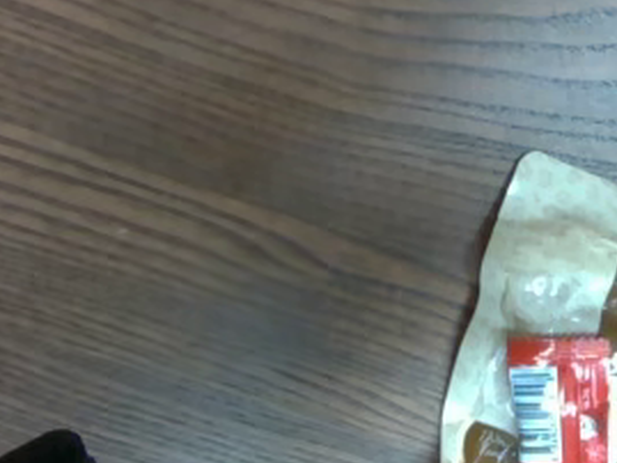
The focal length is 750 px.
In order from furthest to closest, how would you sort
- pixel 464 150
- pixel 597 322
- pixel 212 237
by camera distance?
pixel 212 237 > pixel 464 150 > pixel 597 322

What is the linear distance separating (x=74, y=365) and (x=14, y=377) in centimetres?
2.2

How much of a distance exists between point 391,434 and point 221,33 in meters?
0.155

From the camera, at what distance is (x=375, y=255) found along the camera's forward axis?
0.267m

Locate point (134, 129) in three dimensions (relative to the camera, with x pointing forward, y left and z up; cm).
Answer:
(27.3, 5.8, 3.5)

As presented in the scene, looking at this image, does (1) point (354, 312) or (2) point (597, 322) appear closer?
(2) point (597, 322)

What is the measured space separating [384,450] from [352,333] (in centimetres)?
4.7

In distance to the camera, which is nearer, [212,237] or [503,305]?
[503,305]

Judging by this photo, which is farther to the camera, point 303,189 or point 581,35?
point 303,189

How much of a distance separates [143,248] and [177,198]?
0.022m

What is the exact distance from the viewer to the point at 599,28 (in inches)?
9.43

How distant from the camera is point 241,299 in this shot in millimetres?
278

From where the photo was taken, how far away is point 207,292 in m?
0.280

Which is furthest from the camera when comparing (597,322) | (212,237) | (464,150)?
(212,237)

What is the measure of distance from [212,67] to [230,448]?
0.452 feet

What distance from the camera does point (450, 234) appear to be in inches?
10.28

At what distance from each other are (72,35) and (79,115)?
0.027m

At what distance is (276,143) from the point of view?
0.266 metres

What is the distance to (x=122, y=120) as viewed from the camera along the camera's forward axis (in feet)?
0.896

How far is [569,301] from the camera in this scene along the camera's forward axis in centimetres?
23.6

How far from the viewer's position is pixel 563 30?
0.242 meters

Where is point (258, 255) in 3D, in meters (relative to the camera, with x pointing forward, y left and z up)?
(0.274, 0.016, -0.008)

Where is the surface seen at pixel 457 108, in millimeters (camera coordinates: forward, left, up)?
(253, -51, 42)
